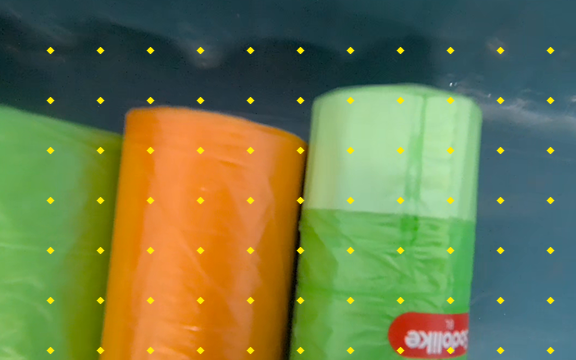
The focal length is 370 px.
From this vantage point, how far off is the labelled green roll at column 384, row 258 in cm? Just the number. 7.1
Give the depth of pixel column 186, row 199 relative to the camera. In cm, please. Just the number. 8.4
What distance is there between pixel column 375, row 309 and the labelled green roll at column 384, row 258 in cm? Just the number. 1.0
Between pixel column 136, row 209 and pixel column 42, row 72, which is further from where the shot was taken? pixel column 42, row 72
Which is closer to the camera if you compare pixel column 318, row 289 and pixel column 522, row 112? pixel column 318, row 289
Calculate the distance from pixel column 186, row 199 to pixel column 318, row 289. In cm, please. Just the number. 3.3
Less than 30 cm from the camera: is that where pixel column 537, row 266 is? yes
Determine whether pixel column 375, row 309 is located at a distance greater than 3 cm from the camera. yes
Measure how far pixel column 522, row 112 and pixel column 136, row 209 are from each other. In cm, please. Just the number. 11.9
